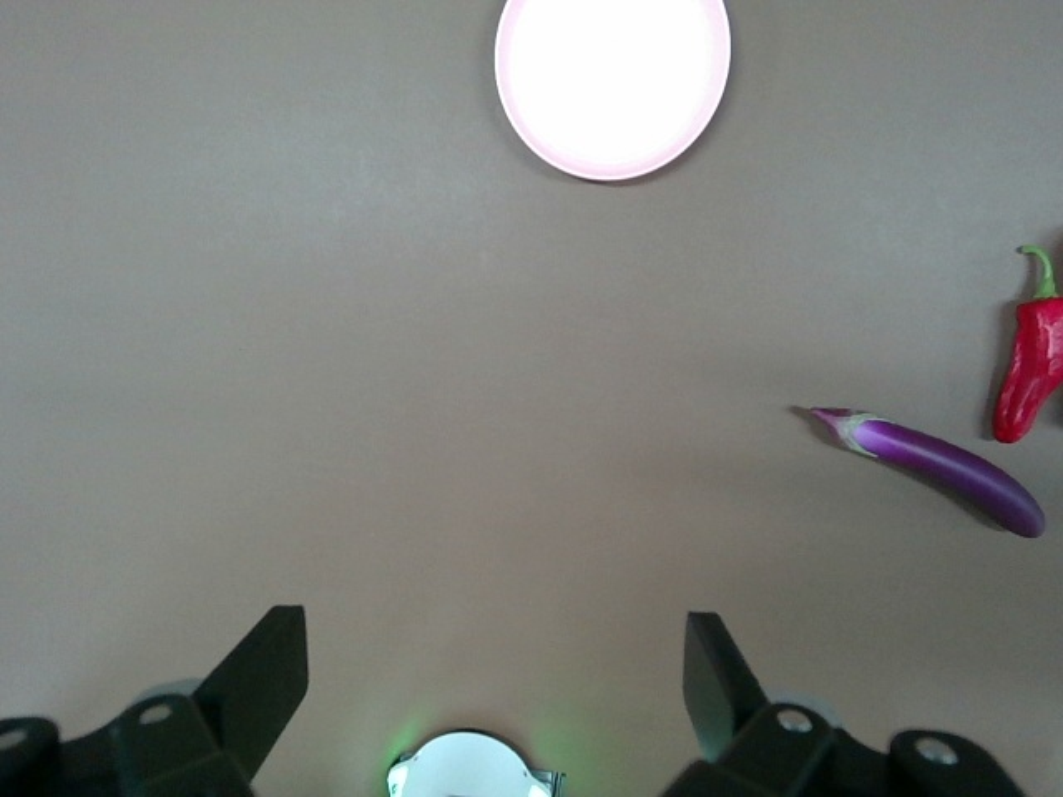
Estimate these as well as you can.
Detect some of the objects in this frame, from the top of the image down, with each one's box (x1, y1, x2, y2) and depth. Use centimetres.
- white round plate: [495, 0, 731, 181], 56.0 cm
- red chili pepper: [993, 246, 1063, 443], 56.5 cm
- purple eggplant: [811, 408, 1045, 538], 58.1 cm

